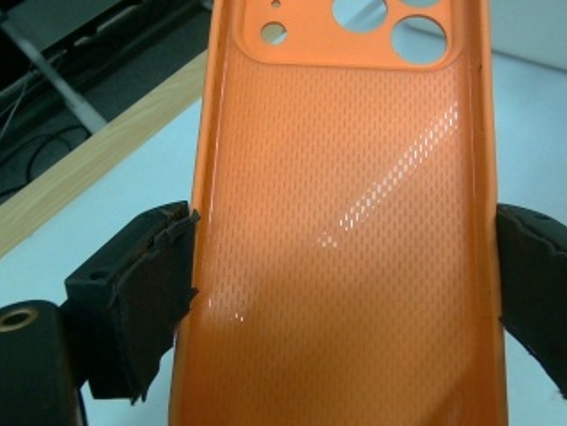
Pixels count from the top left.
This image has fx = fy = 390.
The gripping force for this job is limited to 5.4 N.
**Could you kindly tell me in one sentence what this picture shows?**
An orange phone case with camera cutouts is held between two dark gripper jaws above a pale table with a wooden edge.

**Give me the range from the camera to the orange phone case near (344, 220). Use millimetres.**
92 mm

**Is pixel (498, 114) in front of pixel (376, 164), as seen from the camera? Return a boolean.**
false

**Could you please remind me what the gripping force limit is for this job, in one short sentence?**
The gripping force limit is 5.4 N.

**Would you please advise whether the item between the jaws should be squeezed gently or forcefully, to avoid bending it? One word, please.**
Gently

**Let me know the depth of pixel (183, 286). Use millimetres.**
85 mm

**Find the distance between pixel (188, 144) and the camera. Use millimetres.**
353 mm

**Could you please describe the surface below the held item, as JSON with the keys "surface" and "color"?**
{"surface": "tabletop", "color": "pale bluish white"}

